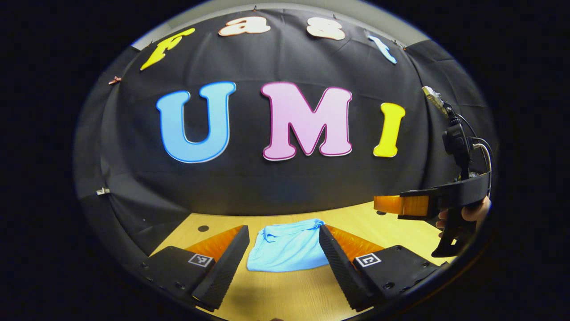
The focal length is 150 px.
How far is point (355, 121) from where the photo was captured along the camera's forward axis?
514 mm

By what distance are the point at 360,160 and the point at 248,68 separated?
62.1 cm

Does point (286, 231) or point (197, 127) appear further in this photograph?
point (286, 231)

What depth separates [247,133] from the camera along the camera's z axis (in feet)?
1.51

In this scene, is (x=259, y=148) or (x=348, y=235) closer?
(x=348, y=235)

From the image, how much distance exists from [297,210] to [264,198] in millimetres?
174

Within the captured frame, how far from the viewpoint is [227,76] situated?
0.39m

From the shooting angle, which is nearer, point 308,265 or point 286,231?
point 308,265

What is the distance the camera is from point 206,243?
9.0cm

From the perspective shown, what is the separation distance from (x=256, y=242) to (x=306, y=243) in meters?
0.18

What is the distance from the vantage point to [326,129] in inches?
19.83

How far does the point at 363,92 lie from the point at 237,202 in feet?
2.48

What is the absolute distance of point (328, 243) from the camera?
0.11 meters

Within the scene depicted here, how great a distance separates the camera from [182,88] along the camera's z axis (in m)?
0.35

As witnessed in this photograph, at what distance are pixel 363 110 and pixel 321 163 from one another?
12.33 inches

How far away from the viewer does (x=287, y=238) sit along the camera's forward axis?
1.519 feet

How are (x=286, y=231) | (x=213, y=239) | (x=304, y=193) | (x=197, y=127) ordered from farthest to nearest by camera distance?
(x=304, y=193) → (x=286, y=231) → (x=197, y=127) → (x=213, y=239)

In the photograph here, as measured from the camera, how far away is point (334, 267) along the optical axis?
7.8 cm

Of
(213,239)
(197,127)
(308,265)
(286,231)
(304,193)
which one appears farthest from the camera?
(304,193)

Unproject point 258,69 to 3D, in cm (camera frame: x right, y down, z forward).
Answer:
(-10.8, -38.5, 40.3)

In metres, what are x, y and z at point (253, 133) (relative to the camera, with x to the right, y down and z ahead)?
(-0.116, -0.113, 0.464)

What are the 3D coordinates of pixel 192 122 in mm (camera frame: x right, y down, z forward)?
(-336, -163, 406)

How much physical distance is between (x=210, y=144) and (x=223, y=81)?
0.846 feet
